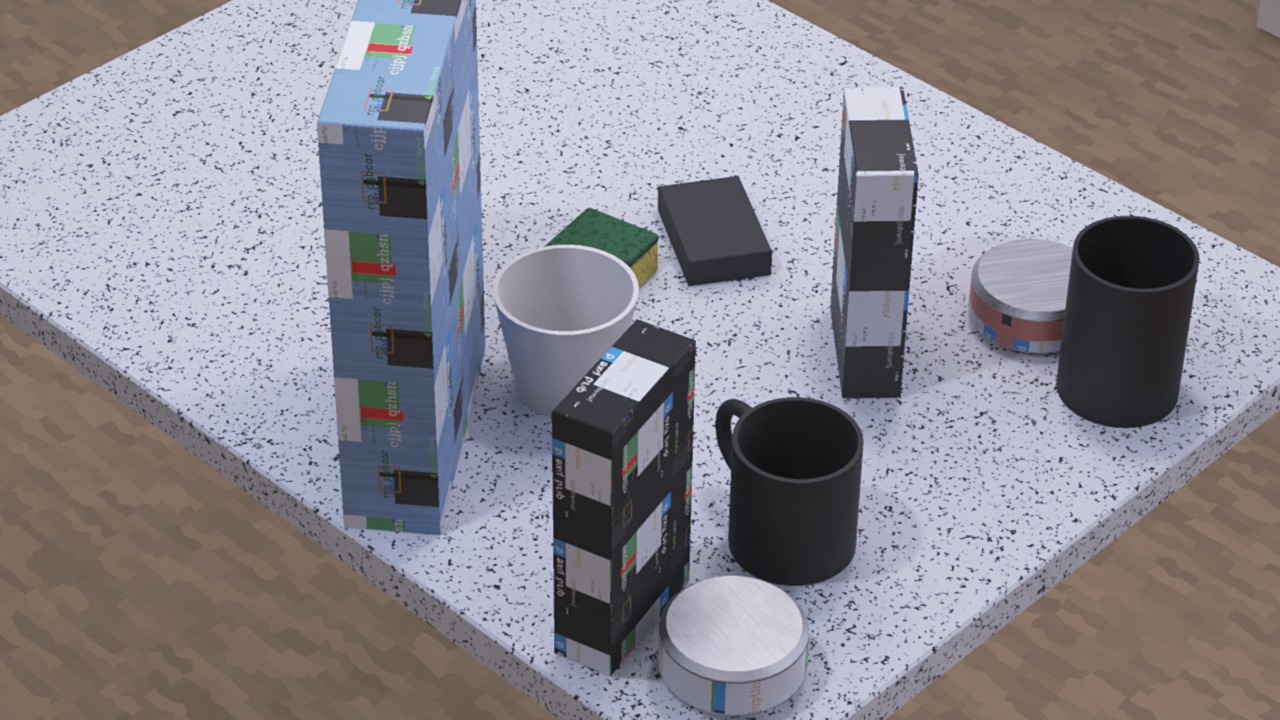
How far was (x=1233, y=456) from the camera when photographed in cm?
311.5

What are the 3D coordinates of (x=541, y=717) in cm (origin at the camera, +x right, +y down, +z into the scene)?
(-8.9, 32.3, 282.7)

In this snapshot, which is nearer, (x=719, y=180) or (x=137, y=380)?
(x=137, y=380)

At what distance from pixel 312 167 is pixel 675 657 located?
0.565 m

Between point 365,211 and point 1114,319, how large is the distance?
479mm

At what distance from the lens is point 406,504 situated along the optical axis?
185.6cm

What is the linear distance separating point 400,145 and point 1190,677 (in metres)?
1.405

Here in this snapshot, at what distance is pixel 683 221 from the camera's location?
6.822ft

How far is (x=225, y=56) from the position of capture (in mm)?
2263

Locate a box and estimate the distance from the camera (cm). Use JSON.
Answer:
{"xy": [622, 495], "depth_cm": 170.4}

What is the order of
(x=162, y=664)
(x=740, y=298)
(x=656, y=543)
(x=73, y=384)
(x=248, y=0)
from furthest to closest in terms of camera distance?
(x=73, y=384) → (x=162, y=664) → (x=248, y=0) → (x=740, y=298) → (x=656, y=543)

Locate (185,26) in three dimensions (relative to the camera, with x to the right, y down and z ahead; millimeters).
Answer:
(-333, -245, 2293)

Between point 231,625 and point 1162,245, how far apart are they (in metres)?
1.241

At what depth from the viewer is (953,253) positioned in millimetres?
2090

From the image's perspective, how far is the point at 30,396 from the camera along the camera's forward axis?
316.9 centimetres

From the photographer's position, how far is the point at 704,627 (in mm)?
1761

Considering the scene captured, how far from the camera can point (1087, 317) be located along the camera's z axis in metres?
1.914

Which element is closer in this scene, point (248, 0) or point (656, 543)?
point (656, 543)
